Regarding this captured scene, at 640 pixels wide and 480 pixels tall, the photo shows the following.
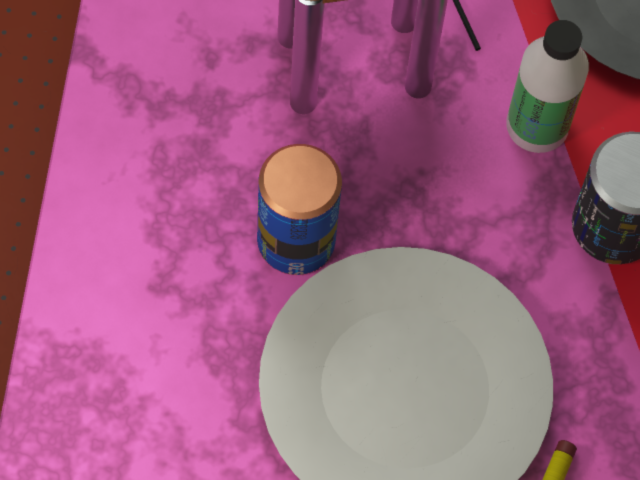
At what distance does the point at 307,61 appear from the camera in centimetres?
173.1

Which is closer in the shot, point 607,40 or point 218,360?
point 218,360

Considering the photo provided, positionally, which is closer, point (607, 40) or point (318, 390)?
point (318, 390)

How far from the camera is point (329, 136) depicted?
1.81 m

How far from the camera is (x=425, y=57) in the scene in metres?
1.76

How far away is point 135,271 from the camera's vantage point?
1.75 m

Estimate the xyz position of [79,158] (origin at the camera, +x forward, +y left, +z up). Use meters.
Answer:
(1.793, 0.205, 0.070)

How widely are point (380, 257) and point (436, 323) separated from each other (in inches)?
2.84

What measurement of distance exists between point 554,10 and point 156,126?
14.56 inches

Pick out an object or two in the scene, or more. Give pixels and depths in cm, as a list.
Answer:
- can [298,208]: 164.8 cm
- bottle [548,88]: 170.8 cm

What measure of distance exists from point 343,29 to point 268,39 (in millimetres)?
67

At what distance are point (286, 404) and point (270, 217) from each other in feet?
0.51

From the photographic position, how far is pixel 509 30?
1.86 m

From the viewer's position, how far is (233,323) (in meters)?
1.74

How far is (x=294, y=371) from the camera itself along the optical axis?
5.614 ft

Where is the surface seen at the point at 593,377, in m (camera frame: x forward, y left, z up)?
(1.731, -0.225, -0.113)

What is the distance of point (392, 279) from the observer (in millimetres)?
1747
